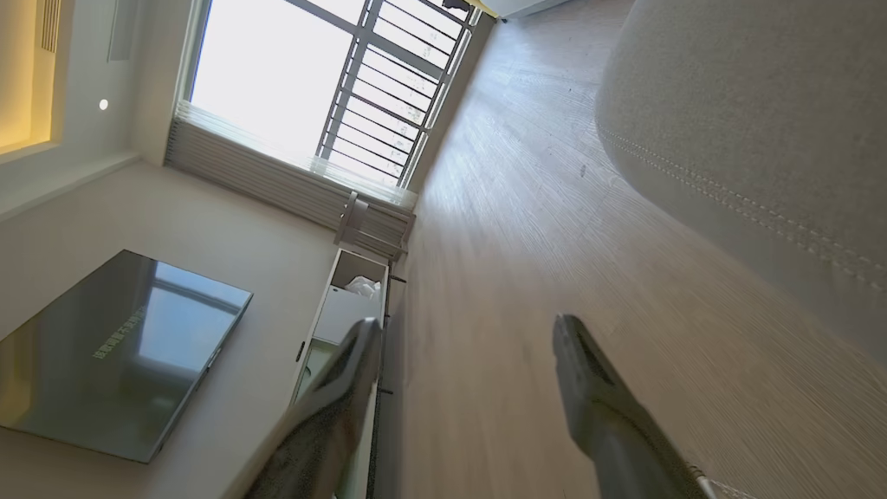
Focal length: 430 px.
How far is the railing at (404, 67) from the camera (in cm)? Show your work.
Physical size ≈ 78.0 cm
Endpoints: (350, 47), (449, 84)
Apparent size = √((449 − 350)² + (84 − 47)²) = 106 px
Distance = focal length × physical size / apparent size = 430 × 78.0 / 106 = 316.4 cm
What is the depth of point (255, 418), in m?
1.87
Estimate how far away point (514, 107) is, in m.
1.90
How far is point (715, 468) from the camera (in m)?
0.53
